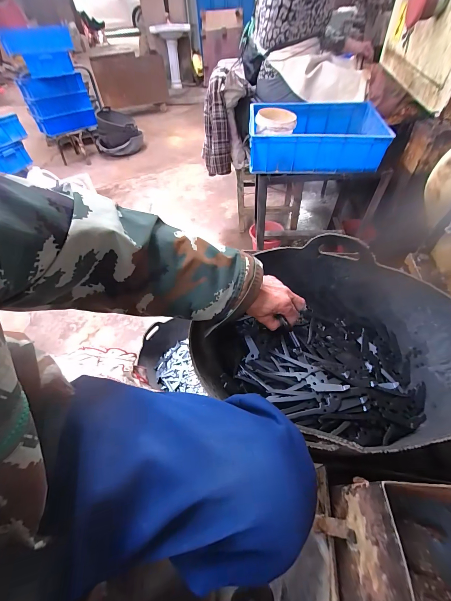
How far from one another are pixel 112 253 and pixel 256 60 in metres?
1.48

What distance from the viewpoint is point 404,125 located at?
130.4cm

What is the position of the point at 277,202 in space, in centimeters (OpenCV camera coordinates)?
(44.7, -84.1, 225.8)

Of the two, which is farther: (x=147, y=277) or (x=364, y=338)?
(x=364, y=338)

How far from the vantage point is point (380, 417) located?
39.0cm

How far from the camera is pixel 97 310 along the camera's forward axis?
1.204ft

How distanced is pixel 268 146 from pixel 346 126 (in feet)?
1.62

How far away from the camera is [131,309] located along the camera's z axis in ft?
1.28

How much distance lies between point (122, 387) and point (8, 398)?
130 millimetres

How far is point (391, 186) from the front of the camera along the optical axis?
1372 millimetres

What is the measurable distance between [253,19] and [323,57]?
1.246ft

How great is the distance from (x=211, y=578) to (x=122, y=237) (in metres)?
0.34

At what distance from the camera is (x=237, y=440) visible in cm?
22.3

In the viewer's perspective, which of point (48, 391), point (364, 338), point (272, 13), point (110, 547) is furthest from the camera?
point (272, 13)

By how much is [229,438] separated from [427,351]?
433 mm

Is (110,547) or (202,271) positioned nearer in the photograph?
(110,547)

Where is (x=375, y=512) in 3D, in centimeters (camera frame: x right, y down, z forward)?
(13.9, 19.7, 24.3)

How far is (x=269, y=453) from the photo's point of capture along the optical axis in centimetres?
21.3

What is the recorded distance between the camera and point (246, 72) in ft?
4.35

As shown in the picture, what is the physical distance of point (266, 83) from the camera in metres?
1.25

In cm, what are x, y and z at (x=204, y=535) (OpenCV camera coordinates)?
(-1.6, 17.7, 19.7)

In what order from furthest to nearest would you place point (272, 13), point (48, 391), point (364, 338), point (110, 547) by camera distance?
1. point (272, 13)
2. point (364, 338)
3. point (48, 391)
4. point (110, 547)

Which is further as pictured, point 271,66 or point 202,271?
point 271,66
